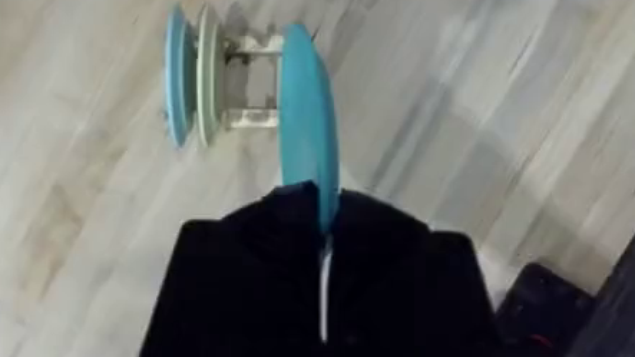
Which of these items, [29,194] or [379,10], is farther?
[29,194]

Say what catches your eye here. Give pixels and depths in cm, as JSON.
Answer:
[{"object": "rack", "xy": [242, 68], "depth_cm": 48.8}, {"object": "light blue plate", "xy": [178, 72], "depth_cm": 37.4}]

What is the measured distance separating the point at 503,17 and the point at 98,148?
0.40 meters

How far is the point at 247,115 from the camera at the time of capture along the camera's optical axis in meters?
0.47

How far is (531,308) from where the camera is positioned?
485mm

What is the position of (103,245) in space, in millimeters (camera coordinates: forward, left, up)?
(511, 207, -65)

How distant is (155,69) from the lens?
0.49m

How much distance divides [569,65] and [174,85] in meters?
0.35

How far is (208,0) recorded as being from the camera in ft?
1.58

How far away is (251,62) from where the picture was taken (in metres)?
0.49

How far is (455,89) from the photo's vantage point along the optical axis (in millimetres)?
479

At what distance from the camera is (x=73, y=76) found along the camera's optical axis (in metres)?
0.50

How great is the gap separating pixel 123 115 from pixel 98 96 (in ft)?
0.10

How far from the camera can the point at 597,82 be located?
0.47 meters

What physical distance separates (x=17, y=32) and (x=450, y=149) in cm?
42.5

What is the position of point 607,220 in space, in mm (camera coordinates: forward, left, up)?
(483, -265, -38)
